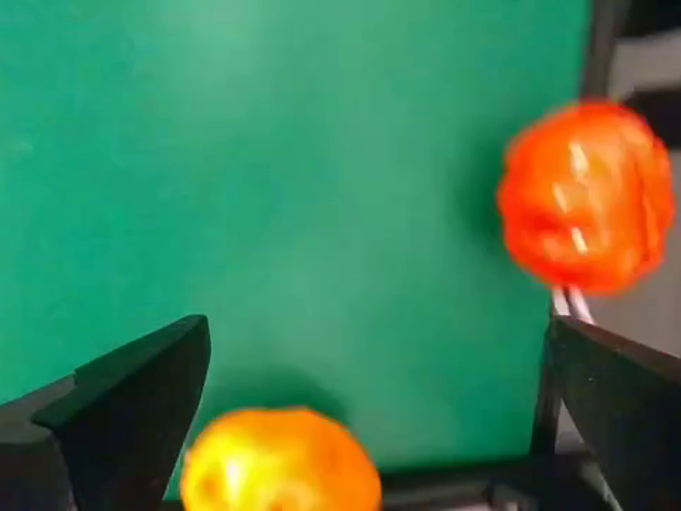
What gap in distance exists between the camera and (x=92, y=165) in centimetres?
20.1

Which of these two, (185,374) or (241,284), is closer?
(185,374)

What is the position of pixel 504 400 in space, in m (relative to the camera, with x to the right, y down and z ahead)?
(0.101, 0.089, 0.280)

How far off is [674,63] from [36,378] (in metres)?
0.37

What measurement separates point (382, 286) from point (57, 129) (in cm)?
16.7

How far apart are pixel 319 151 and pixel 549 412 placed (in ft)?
0.71

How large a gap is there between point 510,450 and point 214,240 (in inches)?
8.84

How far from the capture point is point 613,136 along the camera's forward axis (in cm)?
18.7

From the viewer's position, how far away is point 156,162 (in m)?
0.21

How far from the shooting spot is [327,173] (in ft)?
0.74

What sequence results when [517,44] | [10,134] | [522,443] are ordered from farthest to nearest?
[522,443] > [517,44] > [10,134]

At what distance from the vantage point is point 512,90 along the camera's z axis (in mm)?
236

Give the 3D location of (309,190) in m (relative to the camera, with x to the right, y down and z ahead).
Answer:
(-0.015, -0.031, 0.225)

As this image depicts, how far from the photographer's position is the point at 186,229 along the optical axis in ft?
0.71

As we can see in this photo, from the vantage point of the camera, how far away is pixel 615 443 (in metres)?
0.08

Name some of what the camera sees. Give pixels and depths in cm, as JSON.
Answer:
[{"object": "produce", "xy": [583, 195], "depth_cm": 18.8}]

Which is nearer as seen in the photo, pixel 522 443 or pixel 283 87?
pixel 283 87

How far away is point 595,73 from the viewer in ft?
0.80
